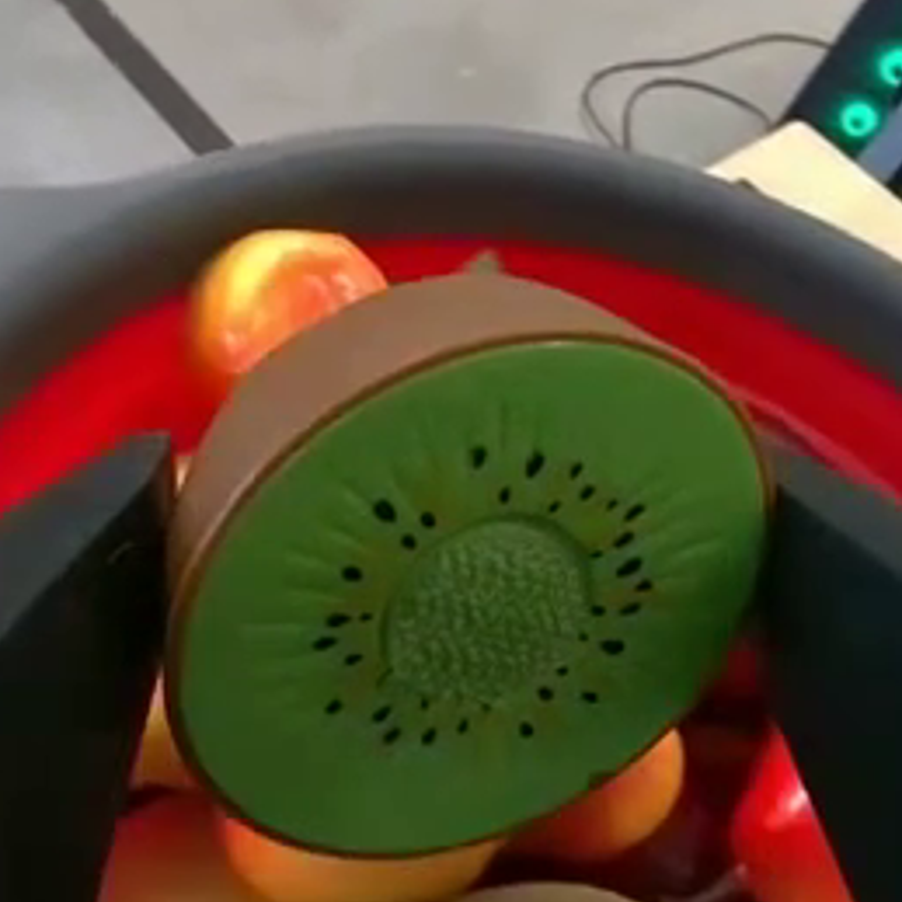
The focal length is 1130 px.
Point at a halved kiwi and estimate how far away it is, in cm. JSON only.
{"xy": [464, 534], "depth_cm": 8.3}
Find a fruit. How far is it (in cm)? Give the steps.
Position in the image: (287, 273)
Endpoints: (194, 340), (346, 241)
Size in the image = sqrt((346 - 194)^2 + (340 - 241)^2) = 181 px
Physical size: about 2.4 cm
Depth = focal length * physical size / size in the image = 1130 * 2.4 / 181 = 15.0 cm
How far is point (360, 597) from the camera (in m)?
0.08
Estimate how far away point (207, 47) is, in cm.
186.0
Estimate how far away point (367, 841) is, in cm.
9.2
